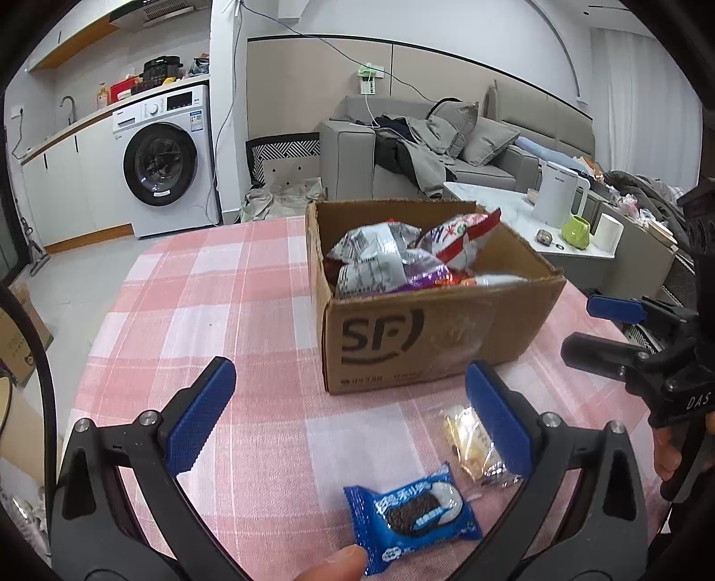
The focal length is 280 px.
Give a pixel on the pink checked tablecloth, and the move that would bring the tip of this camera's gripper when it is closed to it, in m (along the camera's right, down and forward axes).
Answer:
(215,304), offset (-0.168, -0.004, 0.183)

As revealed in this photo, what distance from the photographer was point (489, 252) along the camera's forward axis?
297mm

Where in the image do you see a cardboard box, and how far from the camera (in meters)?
(429,340), 0.194 meters

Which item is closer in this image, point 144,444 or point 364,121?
point 144,444

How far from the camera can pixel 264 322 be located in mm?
296

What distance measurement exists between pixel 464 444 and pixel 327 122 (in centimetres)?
200.2

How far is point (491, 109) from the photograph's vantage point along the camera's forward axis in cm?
208.7

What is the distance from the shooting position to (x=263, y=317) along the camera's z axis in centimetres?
30.1

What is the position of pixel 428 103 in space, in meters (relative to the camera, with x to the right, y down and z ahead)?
(0.654, -1.469, 1.894)

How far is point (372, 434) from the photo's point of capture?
0.197m

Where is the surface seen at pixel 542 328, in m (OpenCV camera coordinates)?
(0.250, 0.063, 0.291)

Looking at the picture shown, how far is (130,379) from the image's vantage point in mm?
207

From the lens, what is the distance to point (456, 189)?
109.2cm

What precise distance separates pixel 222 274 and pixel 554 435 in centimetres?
40.0

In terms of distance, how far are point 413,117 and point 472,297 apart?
7.362ft

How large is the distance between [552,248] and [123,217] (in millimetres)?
2373

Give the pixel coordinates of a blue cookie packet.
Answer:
(414, 514)

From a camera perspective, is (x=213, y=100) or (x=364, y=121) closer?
(x=213, y=100)

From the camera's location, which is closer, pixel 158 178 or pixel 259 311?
pixel 259 311

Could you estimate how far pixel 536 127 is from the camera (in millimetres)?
2168

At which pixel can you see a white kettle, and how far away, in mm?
[559, 201], 802 mm
